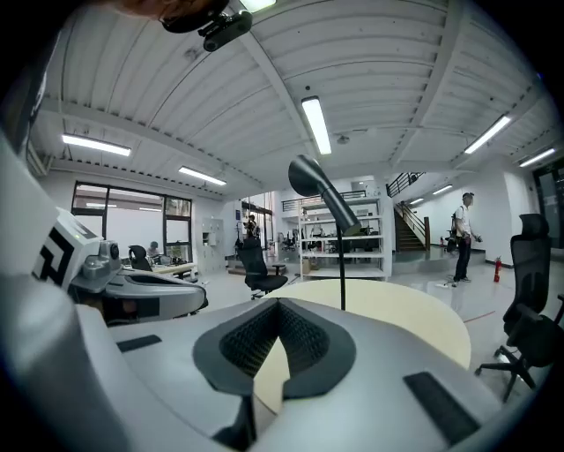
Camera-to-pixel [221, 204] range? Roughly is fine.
The camera depth at pixel [221, 204] is 5.0m.
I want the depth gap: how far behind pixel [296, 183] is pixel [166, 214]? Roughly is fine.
Taking pixel [296, 183] as the reference, pixel [166, 214] is farther away by 3.0m.
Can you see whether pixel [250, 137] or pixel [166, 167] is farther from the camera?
Checking pixel [250, 137] against pixel [166, 167], the farther from the camera turns out to be pixel [166, 167].
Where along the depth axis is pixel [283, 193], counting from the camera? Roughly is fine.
The range from the camera to pixel [283, 193] is 6.3m.
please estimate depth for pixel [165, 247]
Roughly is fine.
Pixel [165, 247] is at a depth of 3.4m.
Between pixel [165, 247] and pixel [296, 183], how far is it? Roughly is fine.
From pixel [296, 183] to pixel [165, 247] it is 4.7m.
